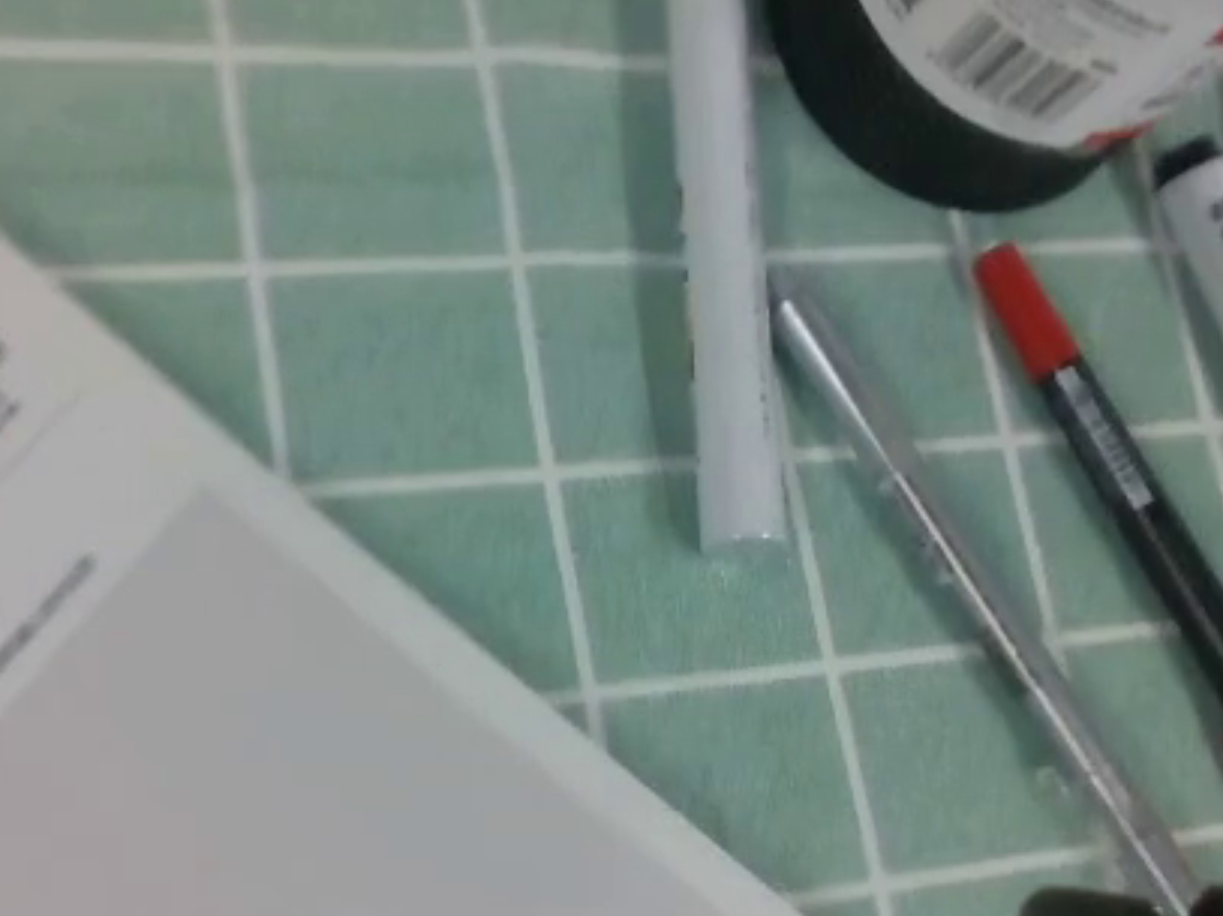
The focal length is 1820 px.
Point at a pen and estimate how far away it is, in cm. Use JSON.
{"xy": [719, 232], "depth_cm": 31.1}
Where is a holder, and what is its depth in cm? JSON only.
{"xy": [1026, 19], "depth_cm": 29.5}
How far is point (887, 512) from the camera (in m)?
0.324
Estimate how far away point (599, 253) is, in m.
0.322
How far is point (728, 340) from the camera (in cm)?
30.6
